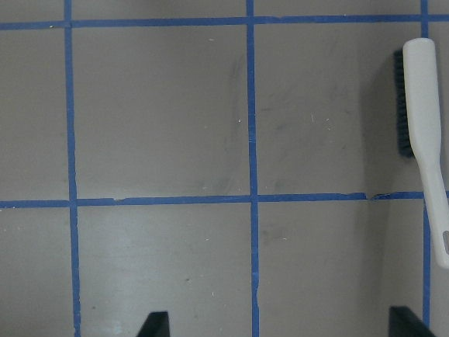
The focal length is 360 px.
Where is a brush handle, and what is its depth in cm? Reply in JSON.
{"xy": [445, 248], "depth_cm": 41.3}
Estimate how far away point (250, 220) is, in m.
0.49
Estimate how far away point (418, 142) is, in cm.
43.8
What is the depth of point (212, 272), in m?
0.49
